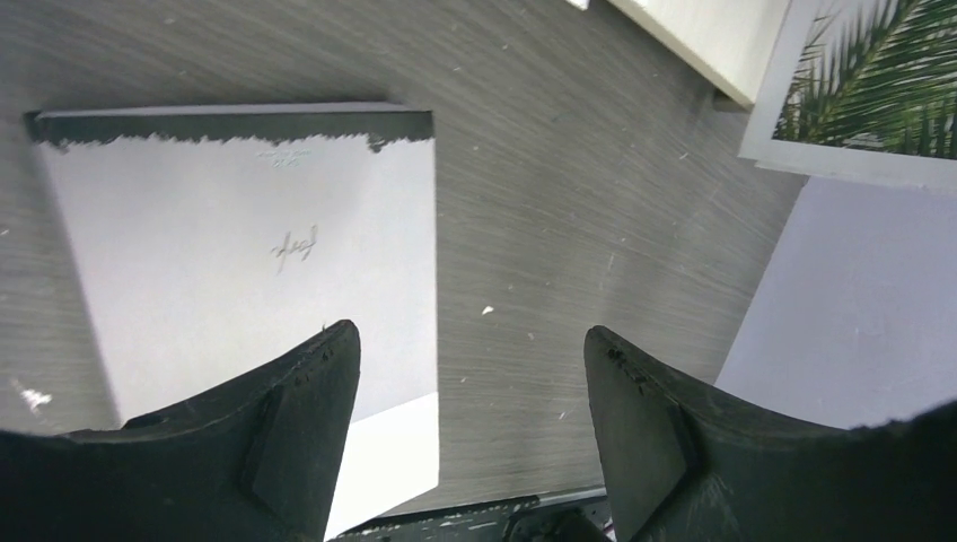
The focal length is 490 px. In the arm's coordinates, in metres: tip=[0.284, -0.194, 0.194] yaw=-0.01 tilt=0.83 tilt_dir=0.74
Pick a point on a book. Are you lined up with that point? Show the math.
Book: pixel (247, 211)
Going straight down, the gripper lands at: (303, 237)
Gap right in the picture: about -0.025 m
Gap up in the picture: about 0.018 m
Picture right, in the arm's axes = (cos(yaw), sin(yaw)) = (cos(-0.01), sin(-0.01)) = (1.000, -0.010)
Picture up, in the arm's axes = (-sin(yaw), cos(yaw)) = (0.010, 1.000)
Move = gap right * picture right + gap up * picture up = -0.025 * (1.000, -0.010) + 0.018 * (0.010, 1.000) = (-0.025, 0.018) m
Target = tip + move = (0.284, -0.194) + (-0.025, 0.018) = (0.259, -0.176) m
Distance to move = sqrt((-0.025)^2 + 0.018^2) = 0.031 m
Lined up (within 0.02 m)? 0.031 >= 0.02, so no
